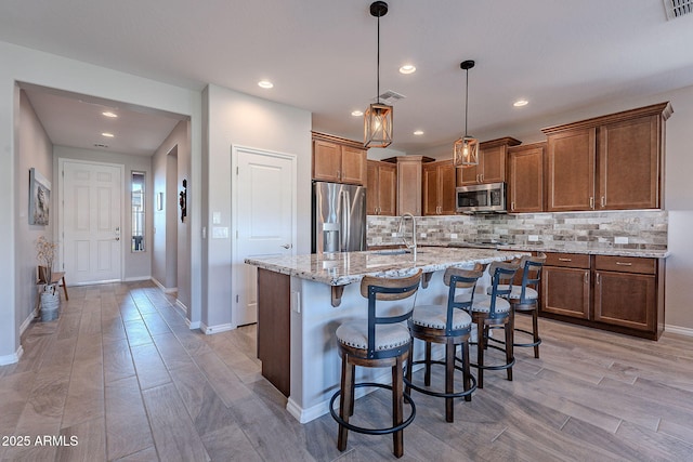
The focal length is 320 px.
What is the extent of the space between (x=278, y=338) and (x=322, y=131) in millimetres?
4080

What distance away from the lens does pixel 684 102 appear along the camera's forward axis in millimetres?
3576

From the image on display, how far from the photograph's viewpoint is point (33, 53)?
286 cm

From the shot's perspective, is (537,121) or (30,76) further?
(537,121)

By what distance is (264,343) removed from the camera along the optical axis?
2.47 meters

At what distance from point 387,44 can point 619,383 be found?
129 inches

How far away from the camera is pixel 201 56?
9.73 feet

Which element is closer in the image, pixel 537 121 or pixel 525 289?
pixel 525 289

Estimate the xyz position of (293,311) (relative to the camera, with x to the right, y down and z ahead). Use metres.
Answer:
(-0.33, 0.50, 2.01)

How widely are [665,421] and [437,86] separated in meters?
3.35

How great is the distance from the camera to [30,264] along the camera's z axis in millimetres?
3852

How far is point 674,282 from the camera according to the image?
3.64 meters

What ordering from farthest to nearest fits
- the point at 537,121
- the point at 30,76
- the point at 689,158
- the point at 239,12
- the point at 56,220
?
1. the point at 56,220
2. the point at 537,121
3. the point at 689,158
4. the point at 30,76
5. the point at 239,12

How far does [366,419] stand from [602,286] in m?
3.29

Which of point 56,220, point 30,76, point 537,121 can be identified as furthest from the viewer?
point 56,220

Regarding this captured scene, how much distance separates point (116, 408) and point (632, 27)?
15.2 feet

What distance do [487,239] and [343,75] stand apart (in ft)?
12.0

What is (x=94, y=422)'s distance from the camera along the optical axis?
1936 mm

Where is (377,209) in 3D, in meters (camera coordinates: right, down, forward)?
(0.56, -0.39, 5.79)

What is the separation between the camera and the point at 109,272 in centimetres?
658

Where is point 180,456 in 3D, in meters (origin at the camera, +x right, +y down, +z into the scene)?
(-0.86, 1.16, 1.65)

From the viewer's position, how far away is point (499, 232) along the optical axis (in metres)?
5.26
